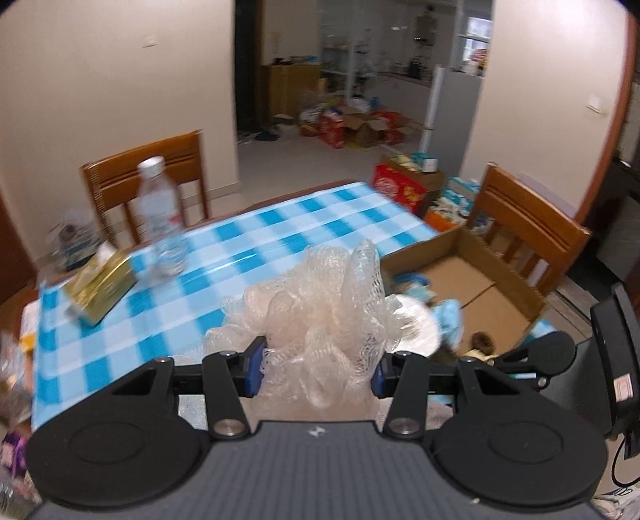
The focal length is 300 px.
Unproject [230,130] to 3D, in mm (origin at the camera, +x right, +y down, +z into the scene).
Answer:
(-612, -974, 1892)

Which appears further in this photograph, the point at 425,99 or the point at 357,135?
the point at 425,99

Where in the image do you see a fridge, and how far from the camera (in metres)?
[448,108], 1.851 metres

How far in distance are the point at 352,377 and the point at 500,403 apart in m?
0.065

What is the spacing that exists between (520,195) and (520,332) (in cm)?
47.9

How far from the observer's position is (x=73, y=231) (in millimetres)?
1409

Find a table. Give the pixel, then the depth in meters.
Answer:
(248, 256), 0.564 meters

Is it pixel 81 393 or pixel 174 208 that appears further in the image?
pixel 174 208

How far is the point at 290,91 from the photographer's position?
10.503 feet

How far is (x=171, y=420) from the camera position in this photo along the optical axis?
56mm

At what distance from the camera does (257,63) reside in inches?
122.30

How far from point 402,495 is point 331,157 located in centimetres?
301.9

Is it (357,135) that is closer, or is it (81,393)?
(81,393)

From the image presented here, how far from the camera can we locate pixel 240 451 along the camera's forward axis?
0.051 metres

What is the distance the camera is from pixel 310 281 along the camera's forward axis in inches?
5.60

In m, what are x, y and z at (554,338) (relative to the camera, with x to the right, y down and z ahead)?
(0.194, 0.057, 0.183)

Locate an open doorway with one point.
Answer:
[360,80]

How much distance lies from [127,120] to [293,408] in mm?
1999

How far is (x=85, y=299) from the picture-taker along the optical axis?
0.390 m

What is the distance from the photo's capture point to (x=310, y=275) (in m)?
0.145
